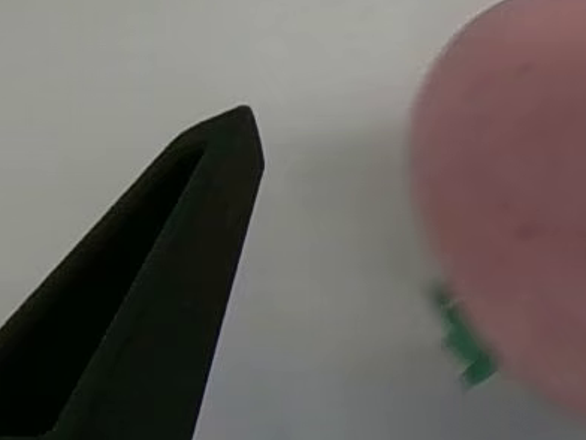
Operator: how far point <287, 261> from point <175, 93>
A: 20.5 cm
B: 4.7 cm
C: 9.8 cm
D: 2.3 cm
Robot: B
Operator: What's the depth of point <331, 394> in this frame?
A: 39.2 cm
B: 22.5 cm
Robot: B
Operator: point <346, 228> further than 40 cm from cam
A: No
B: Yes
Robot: A
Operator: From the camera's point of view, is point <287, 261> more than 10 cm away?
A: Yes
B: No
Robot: A
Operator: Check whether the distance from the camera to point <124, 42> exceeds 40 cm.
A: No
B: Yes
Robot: A
